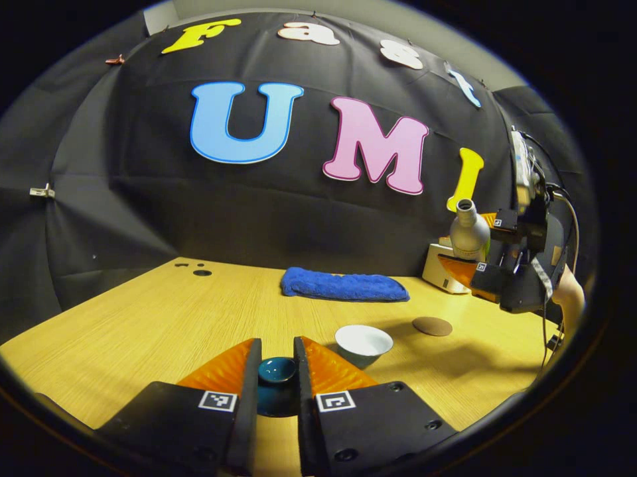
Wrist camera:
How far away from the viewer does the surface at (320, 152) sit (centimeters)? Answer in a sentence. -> Looking through the camera, the surface at (320, 152) is about 61cm away.
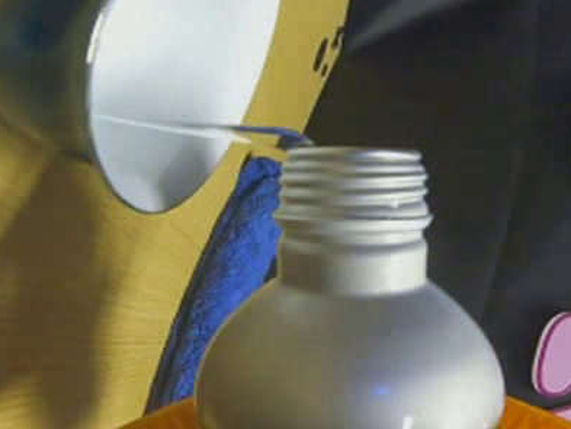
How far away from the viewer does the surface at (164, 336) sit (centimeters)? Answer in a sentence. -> Looking through the camera, the surface at (164, 336) is about 28cm away.
